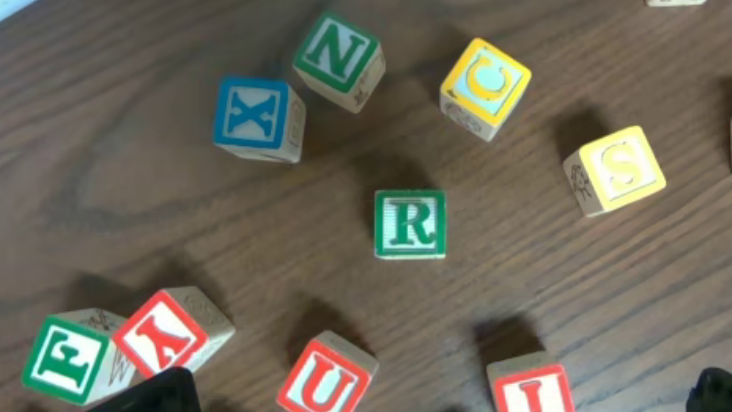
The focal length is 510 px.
**Question:** Turning the image 90 degrees clockwise, in which half would the yellow lettered cube at (484,88) land, top or bottom?
**Answer:** Bottom.

**Question:** Suppose the yellow lettered cube at (484,88) moved straight down the image without any sideways drift. Would it end up in the left half of the frame?
**Answer:** No.

